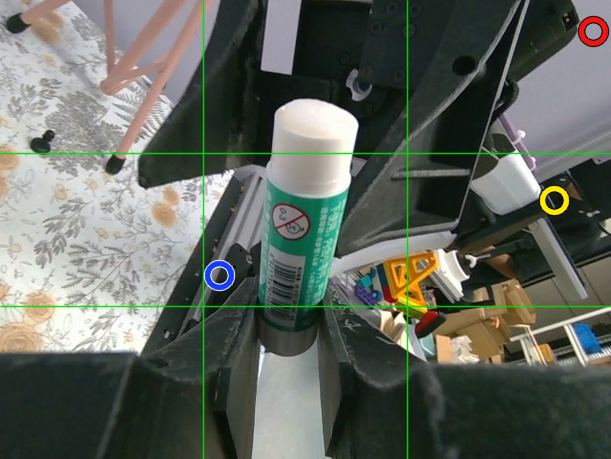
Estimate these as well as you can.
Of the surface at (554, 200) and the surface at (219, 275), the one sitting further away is the surface at (554, 200).
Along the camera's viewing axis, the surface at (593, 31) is 615 millimetres out.
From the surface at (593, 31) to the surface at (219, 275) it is 660 millimetres.
